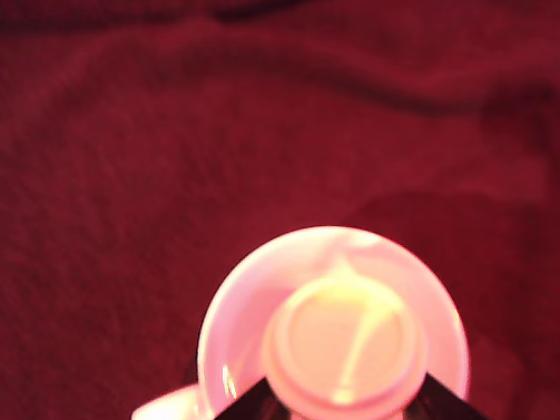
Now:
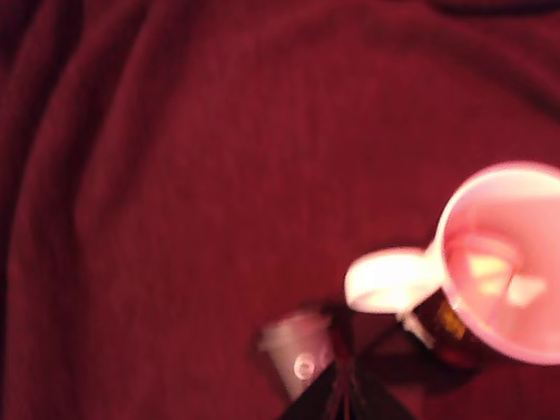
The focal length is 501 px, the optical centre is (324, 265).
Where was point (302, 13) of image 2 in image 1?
[59, 76]
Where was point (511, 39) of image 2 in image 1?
[319, 24]
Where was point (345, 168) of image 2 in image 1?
[152, 250]
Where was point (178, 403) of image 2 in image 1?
out of view
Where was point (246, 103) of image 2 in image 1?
[14, 208]
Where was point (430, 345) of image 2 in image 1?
out of view
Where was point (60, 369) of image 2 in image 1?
out of view
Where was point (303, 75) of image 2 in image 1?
[77, 151]
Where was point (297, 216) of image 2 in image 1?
[104, 329]
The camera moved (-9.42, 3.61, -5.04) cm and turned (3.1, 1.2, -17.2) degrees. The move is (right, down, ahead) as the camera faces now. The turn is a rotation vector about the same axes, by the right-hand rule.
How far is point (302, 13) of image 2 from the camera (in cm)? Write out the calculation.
Match in image 1: (59, 76)
Lens distortion: small
Without the rotation = (59, 76) rotated by (-3.1, -1.2, 17.2) degrees = (115, 34)
Shift in x = 115 - 302 = -187 px
Pixels from centre = 115 - 324 = -209 px
Depth = (focal length * move right - pixels from centre * move ahead) / shift = (501 * (-9.42) - (-209) * (-5.04)) / (-187) = (-4719.42 - 1053.36) / (-187) = -5772.78 / (-187) = 30.9 cm
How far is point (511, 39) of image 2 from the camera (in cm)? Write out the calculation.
Match in image 1: (319, 24)
Lens distortion: small
Without the rotation = (319, 24) rotated by (-3.1, -1.2, 17.2) degrees = (375, 64)
Shift in x = 375 - 511 = -136 px
Pixels from centre = 375 - 324 = 51 px
Depth = (focal length * move right - pixels from centre * move ahead) / shift = (501 * (-9.42) - 51 * (-5.04)) / (-136) = (-4719.42 - (-257.04)) / (-136) = -4462.38 / (-136) = 32.8 cm
